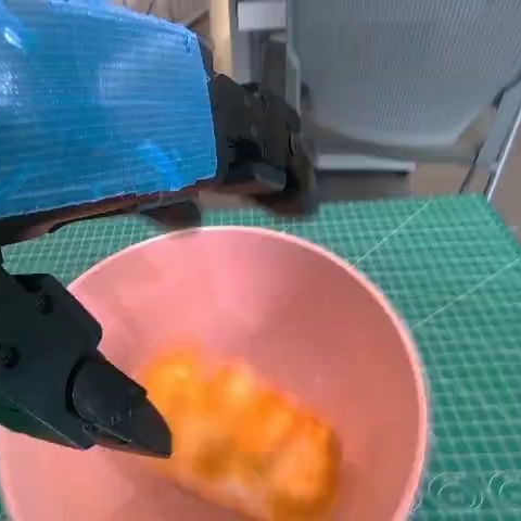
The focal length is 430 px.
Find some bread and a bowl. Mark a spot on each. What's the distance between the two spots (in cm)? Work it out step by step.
Bread: at (242, 446), depth ≈ 21.1 cm
Bowl: at (372, 338), depth ≈ 22.1 cm
Difference across the image ≈ 8.6 cm
Depth difference = 22.1 - 21.1 = 1.0 cm
Total distance = √(difference across the image² + depth difference²) = √(8.6² + 1.0²) = 8.7 cm
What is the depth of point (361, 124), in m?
0.942
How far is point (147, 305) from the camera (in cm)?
29.1
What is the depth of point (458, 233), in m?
0.371
